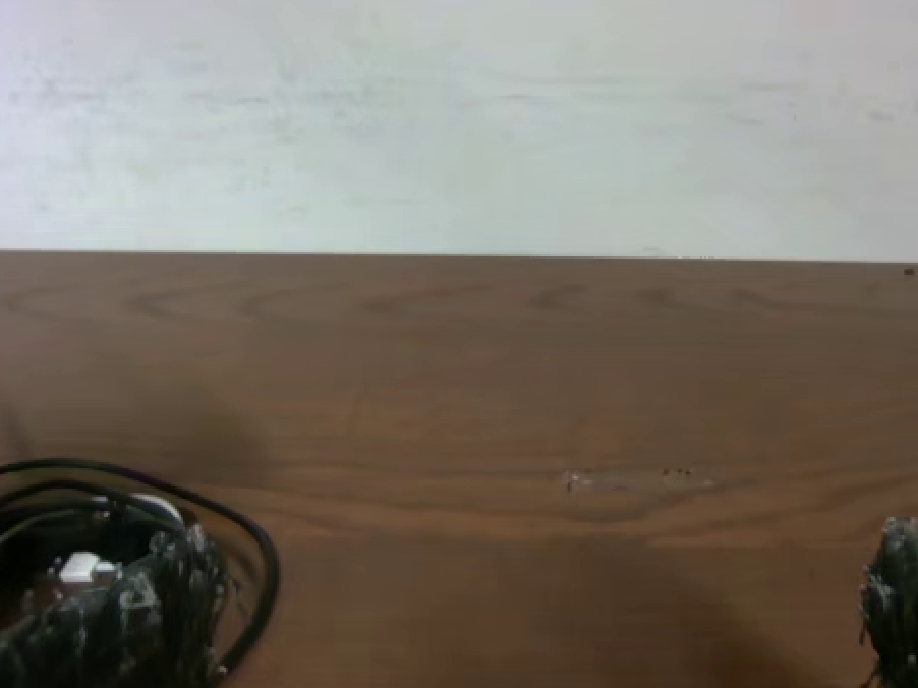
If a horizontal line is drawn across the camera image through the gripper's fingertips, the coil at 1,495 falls above it.
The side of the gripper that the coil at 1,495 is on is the left.
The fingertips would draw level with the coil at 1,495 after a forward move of 21.0 cm.
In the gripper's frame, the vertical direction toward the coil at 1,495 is down.
